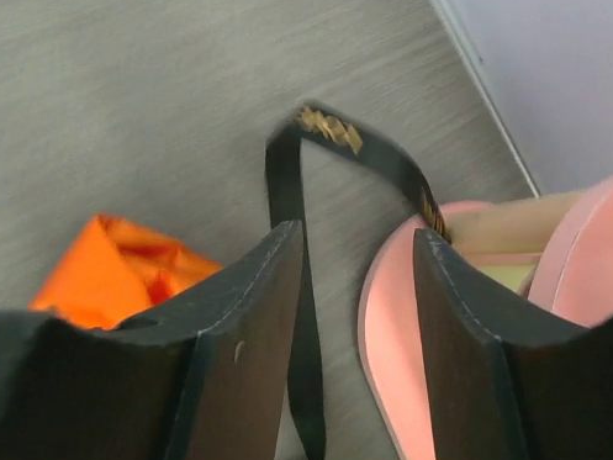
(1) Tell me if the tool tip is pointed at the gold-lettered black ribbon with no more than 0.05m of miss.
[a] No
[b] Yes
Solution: a
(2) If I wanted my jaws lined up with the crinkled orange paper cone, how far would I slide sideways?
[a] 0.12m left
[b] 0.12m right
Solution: a
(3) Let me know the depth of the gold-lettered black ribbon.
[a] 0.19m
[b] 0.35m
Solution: b
